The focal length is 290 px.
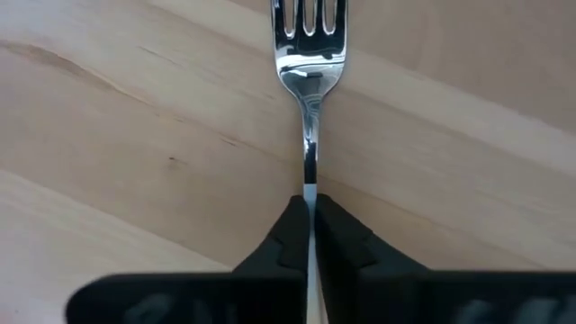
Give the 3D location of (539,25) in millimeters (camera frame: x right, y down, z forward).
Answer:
(77, -42, 88)

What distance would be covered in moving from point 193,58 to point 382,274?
0.08 meters

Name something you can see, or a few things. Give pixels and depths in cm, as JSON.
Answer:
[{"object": "fork", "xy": [308, 82], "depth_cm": 9.0}]

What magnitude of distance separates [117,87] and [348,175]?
8.3 centimetres

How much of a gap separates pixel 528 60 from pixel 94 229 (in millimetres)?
154

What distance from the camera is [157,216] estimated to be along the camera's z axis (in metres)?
0.10

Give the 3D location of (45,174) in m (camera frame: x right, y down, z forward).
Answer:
(-0.086, 0.004, 0.102)

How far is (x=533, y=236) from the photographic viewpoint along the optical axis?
9.4 cm

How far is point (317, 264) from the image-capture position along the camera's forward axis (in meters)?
0.10

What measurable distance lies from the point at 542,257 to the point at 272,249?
0.09 m

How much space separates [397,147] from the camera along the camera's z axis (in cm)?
9.4

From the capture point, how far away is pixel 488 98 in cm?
9.1

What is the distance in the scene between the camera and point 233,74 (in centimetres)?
9.5

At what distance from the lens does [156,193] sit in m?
0.10

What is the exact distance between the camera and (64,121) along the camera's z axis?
0.328 ft
